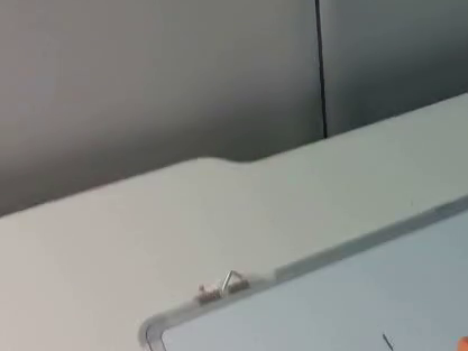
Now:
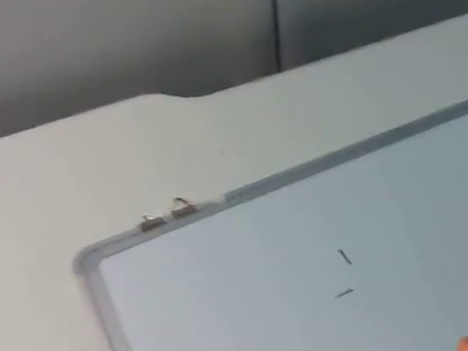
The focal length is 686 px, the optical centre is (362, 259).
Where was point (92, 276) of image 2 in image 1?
[156, 346]
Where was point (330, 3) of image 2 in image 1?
[379, 68]
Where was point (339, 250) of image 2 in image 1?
[383, 334]
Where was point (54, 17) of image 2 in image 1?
[121, 87]
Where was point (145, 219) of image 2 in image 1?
[202, 291]
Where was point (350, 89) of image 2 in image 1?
[396, 159]
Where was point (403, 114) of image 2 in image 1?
[445, 190]
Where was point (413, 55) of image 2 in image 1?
[457, 124]
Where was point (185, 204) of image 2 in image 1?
[239, 278]
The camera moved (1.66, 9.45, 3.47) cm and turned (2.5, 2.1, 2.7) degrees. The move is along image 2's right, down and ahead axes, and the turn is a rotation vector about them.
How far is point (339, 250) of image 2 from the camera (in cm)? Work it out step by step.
Match in image 1: (383, 334)
Lens distortion: small
With the camera's turn undone = (383, 334) rotated by (-2.5, -2.1, -2.7) degrees = (362, 364)
Shift in y = 364 - 250 = 114 px
Pixels from centre = 364 - 259 = 105 px
Depth = (focal length × move down - pixels from centre × move ahead) / shift = (686 × 9.45 - 105 × 3.47) / 114 = (6482.7 - 364.35) / 114 = 6118.35 / 114 = 53.7 cm
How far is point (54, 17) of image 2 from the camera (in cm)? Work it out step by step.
Match in image 1: (121, 87)
Lens distortion: small
With the camera's turn undone = (121, 87) rotated by (-2.5, -2.1, -2.7) degrees = (88, 128)
Shift in y = 128 - 17 = 111 px
Pixels from centre = 128 - 259 = -131 px
Depth = (focal length × move down - pixels from centre × move ahead) / shift = (686 × 9.45 - (-131) × 3.47) / 111 = (6482.7 - (-454.57)) / 111 = 6937.27 / 111 = 62.5 cm
